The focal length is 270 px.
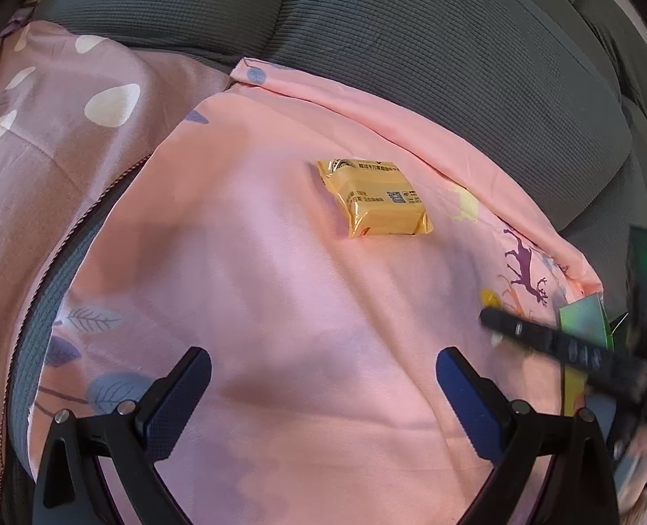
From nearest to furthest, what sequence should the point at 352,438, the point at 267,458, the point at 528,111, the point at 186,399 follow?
1. the point at 186,399
2. the point at 267,458
3. the point at 352,438
4. the point at 528,111

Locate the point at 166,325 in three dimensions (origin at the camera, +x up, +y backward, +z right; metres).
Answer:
(-0.031, -0.118, -0.080)

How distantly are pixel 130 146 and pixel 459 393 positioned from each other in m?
0.26

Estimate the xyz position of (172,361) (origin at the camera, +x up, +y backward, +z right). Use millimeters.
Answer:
(-47, -110, -73)

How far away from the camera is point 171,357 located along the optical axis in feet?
0.36

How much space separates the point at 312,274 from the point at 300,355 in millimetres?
49

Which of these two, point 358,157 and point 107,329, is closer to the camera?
point 107,329

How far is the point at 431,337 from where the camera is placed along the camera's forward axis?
7.16 inches

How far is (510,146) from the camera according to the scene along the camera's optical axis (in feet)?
0.97

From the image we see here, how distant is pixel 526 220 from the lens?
1.079ft

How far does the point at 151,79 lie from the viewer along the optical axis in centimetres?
19.0

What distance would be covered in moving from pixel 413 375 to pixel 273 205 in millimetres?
148

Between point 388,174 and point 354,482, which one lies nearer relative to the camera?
point 354,482

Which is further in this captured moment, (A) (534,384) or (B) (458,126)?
(B) (458,126)

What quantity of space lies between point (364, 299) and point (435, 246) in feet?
0.34

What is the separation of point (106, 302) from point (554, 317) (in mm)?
479

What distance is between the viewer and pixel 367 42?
0.25 meters

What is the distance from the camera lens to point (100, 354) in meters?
0.09

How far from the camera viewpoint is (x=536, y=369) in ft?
0.70

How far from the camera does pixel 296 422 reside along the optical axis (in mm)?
120

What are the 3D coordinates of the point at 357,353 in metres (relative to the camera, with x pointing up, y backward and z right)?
(-0.053, -0.151, 0.020)

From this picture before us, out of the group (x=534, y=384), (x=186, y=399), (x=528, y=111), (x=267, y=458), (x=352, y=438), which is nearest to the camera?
(x=186, y=399)

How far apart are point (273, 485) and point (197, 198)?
17.7cm
